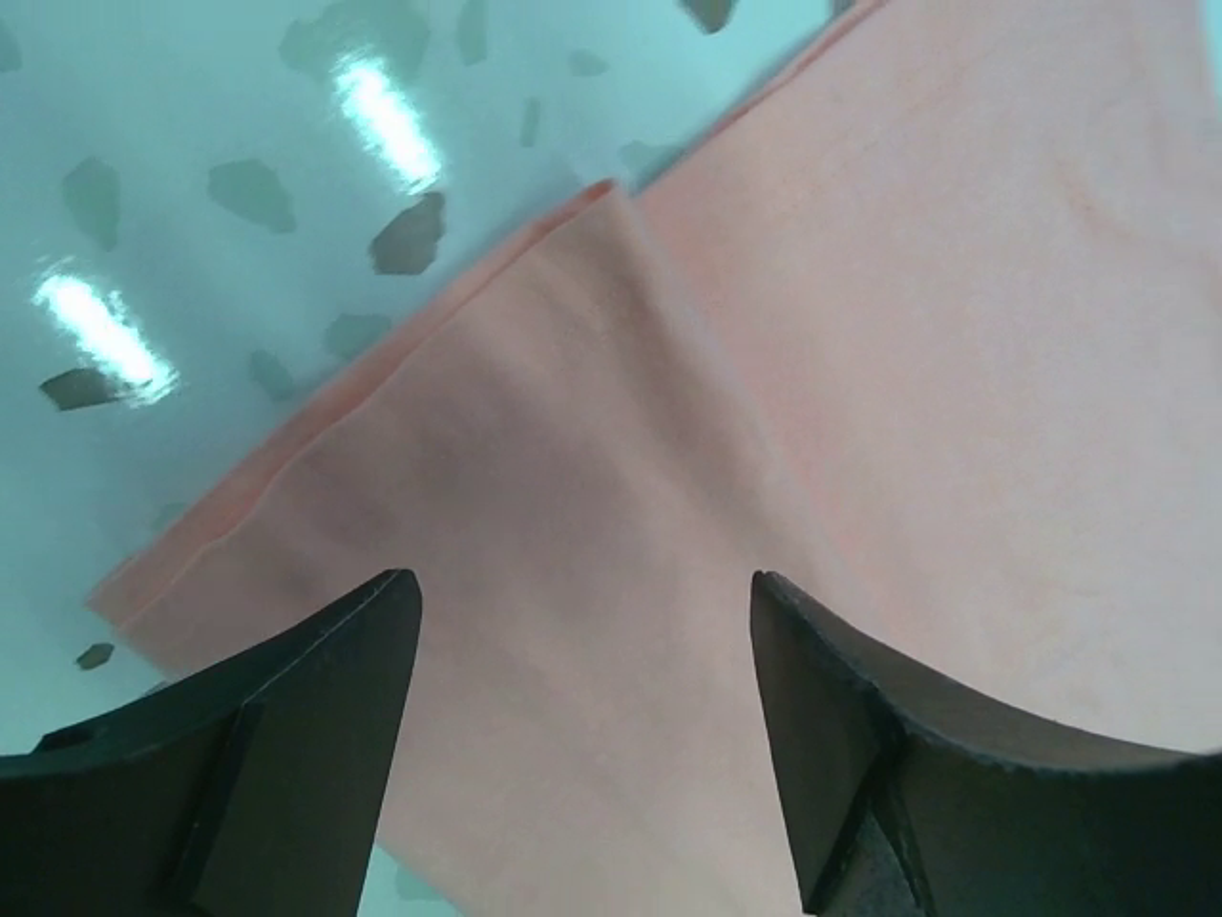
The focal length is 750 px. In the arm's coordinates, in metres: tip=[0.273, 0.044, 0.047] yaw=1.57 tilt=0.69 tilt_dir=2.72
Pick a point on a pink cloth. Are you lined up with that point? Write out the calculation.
Pink cloth: pixel (888, 354)
Spot straight below the gripper: (540, 533)
Error right in the picture ≈ 0.098 m
Error up in the picture ≈ 0.042 m
Picture right, in the arm's axes = (cos(yaw), sin(yaw)) = (cos(1.57), sin(1.57)) = (0.001, 1.000)
Picture up, in the arm's axes = (-sin(yaw), cos(yaw)) = (-1.000, 0.001)
Move = error right × picture right + error up × picture up = 0.098 × (0.001, 1.000) + 0.042 × (-1.000, 0.001) = (-0.042, 0.098) m
Target = tip + move = (0.273, 0.044) + (-0.042, 0.098) = (0.231, 0.142) m
Length of the move = √((-0.042)² + 0.098²) = 0.107 m
Lined up (within 0.02 m)? 0.107 ≥ 0.02, so no
